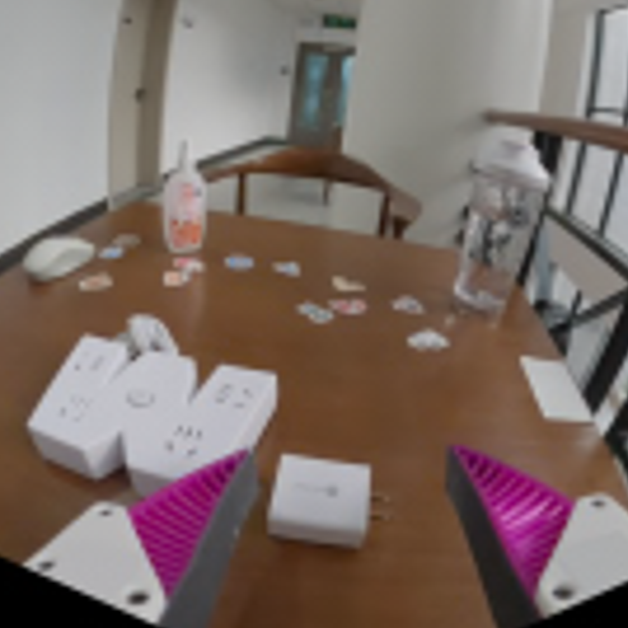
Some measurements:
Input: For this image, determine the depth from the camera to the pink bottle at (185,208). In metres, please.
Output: 0.497
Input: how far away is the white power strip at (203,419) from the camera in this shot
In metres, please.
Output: 0.238
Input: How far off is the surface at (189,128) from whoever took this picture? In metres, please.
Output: 3.991
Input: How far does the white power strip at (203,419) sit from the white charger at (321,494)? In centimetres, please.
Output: 8.3
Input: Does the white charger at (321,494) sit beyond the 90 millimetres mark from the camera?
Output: Yes.
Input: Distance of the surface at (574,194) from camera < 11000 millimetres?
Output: Yes.
